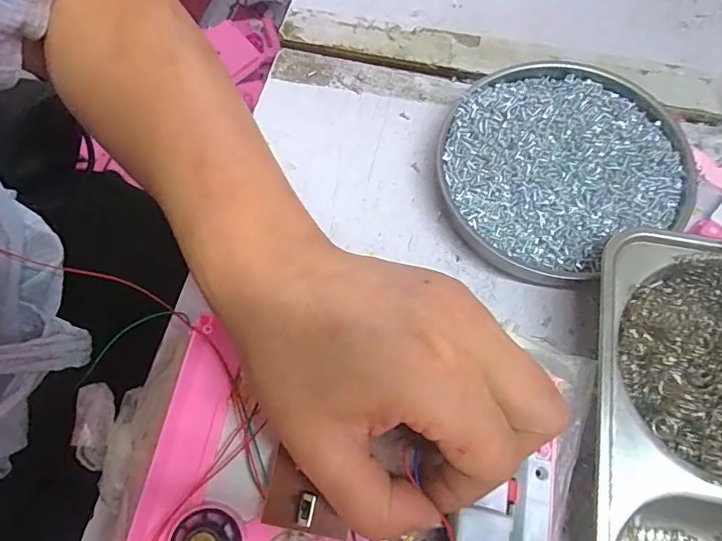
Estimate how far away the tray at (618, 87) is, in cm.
28.5
